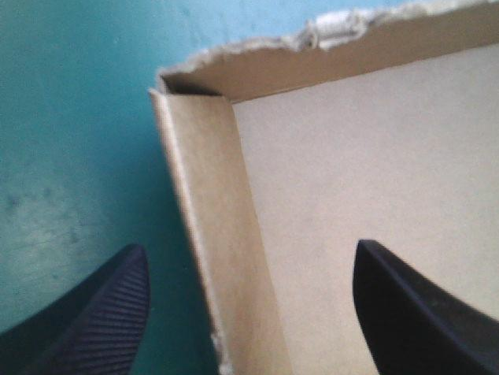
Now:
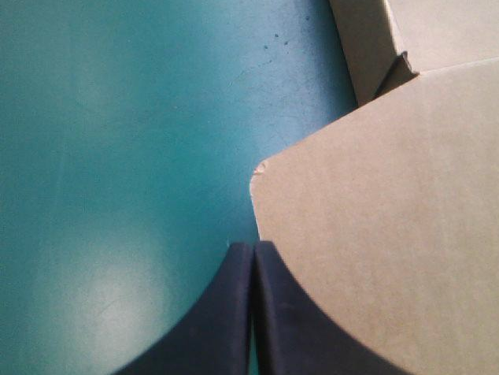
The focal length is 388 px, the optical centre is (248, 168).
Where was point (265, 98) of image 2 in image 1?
out of view
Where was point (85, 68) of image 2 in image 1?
out of view
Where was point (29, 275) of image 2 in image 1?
out of view
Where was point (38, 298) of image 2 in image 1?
out of view
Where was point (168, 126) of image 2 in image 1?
out of view
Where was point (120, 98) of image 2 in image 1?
out of view
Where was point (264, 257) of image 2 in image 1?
on the gripper
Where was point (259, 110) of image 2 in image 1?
out of view
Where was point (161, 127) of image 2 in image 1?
out of view
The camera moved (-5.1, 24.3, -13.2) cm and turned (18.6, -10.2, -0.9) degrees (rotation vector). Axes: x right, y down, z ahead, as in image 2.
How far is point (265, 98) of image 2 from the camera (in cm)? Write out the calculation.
Same point in image 1: out of view, so can't triangulate
Estimated depth ≈ 30.6 cm
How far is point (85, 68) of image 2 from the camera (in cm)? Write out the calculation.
Same point in image 1: out of view, so can't triangulate
Estimated depth ≈ 32.4 cm
